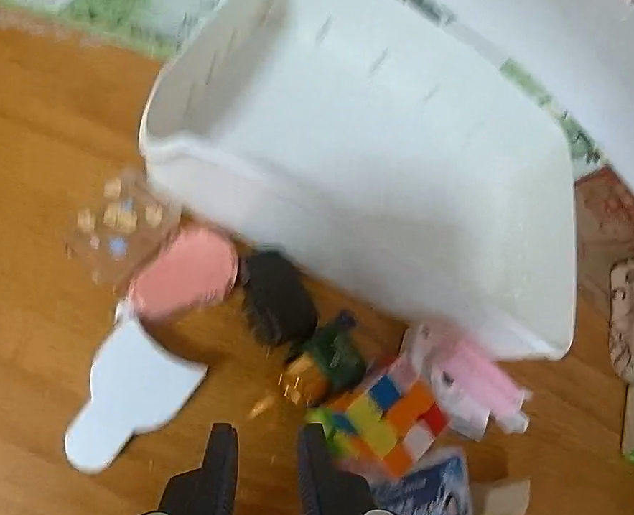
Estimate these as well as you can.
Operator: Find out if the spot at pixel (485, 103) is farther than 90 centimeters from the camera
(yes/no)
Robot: No.
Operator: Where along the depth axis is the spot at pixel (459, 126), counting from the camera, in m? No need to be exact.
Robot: 0.40 meters.
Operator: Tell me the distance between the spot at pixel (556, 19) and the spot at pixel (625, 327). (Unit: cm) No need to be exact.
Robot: 35 centimeters.
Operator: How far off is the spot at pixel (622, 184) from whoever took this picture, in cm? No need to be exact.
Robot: 40 centimeters.
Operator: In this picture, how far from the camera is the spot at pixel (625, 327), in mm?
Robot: 429 millimeters.
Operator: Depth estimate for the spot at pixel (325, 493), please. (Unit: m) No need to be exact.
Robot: 0.09 meters.
